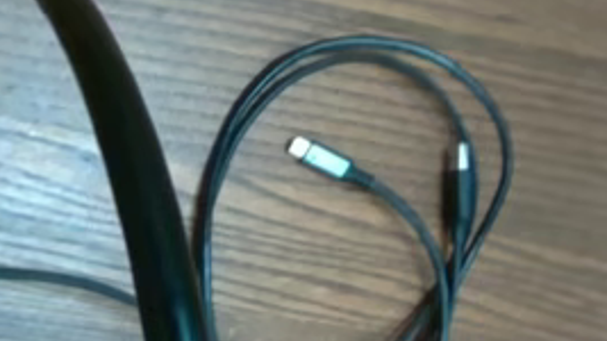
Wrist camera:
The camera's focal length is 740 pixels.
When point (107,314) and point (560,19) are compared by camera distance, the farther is point (560,19).
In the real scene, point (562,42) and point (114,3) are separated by 259 millimeters, point to point.
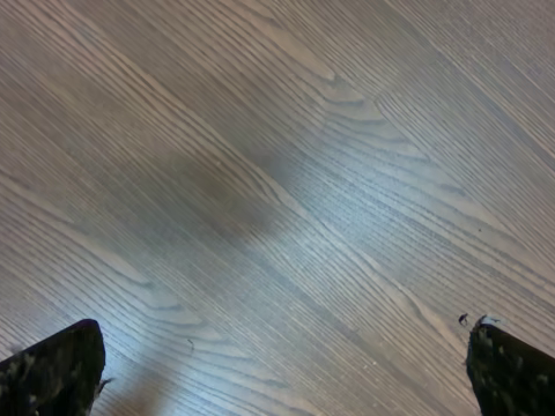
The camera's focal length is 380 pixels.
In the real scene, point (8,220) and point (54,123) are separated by 107 millimeters, point to point.
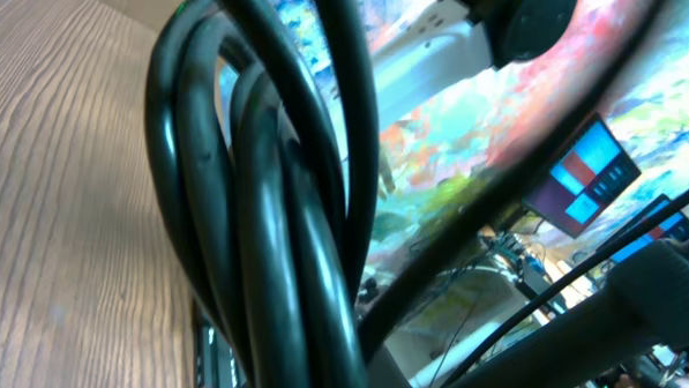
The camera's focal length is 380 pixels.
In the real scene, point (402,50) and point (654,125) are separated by 1433 millimeters, point to point.
